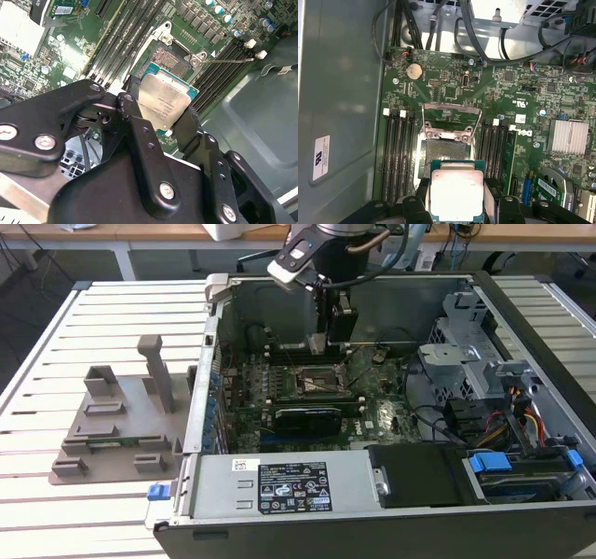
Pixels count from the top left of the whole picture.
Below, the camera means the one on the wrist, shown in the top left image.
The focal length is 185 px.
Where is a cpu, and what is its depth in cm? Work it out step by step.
Location: (164, 99)
Edges: (139, 84), (181, 113)
Size in the image = √((181 - 139)² + (113 - 84)²) = 51 px
Actual size ≈ 4.3 cm
Depth = focal length × actual size / size in the image = 185 × 4.3 / 51 = 15.6 cm
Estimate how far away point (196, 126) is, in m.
0.134
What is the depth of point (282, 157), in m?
0.148
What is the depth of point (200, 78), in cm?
24.1
